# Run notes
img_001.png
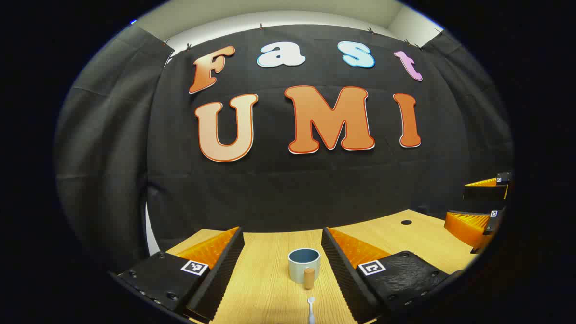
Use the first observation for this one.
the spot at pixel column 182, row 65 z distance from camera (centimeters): 62.8
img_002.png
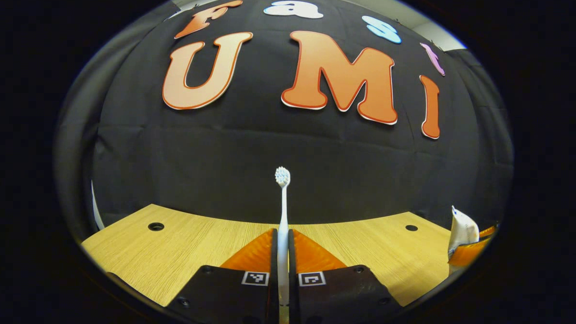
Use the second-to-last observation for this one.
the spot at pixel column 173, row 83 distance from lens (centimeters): 62.8
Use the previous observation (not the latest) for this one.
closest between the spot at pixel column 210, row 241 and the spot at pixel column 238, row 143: spot at pixel column 210, row 241
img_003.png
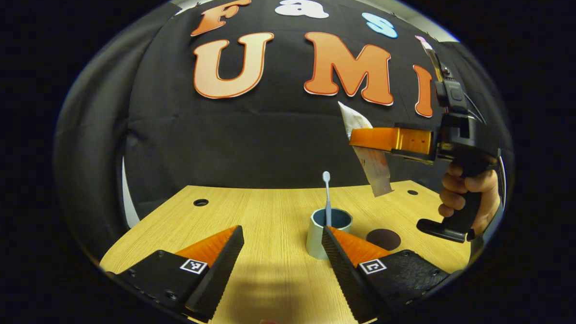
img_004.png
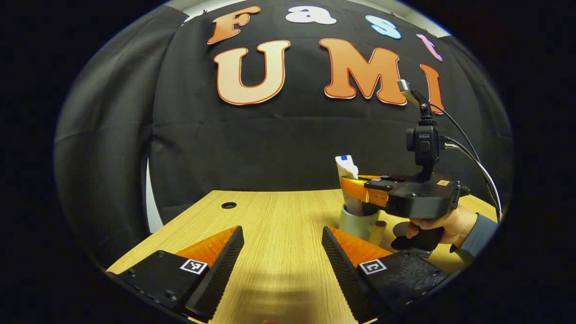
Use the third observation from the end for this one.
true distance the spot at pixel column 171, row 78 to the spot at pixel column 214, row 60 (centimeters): 17.5
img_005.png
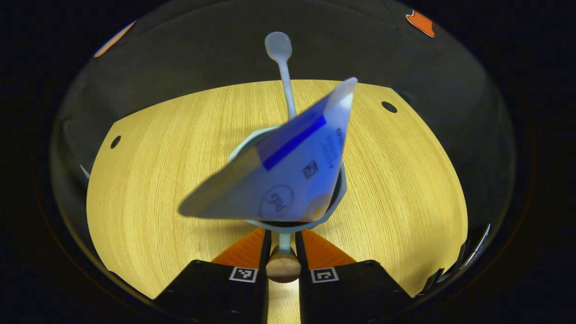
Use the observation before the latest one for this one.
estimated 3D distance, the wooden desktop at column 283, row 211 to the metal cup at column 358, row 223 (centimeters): 28.2
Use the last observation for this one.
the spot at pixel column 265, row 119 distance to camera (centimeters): 29.5
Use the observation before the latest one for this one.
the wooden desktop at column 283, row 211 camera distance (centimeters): 48.9
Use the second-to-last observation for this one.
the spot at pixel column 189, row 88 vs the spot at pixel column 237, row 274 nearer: spot at pixel column 237, row 274
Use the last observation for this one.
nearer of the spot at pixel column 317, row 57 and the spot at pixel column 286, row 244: spot at pixel column 286, row 244
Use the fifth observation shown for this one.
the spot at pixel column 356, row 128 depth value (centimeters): 29.4
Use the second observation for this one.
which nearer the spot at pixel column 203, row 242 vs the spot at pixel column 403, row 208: spot at pixel column 203, row 242
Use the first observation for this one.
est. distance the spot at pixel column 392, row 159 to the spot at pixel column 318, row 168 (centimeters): 37.8
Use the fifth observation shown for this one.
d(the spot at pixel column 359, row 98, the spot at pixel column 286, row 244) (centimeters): 42.4
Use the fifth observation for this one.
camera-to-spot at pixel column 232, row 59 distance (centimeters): 28.2
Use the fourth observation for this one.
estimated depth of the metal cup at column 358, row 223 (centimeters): 25.7
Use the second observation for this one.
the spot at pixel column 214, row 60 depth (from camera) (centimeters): 35.4
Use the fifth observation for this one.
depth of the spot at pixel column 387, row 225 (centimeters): 18.7
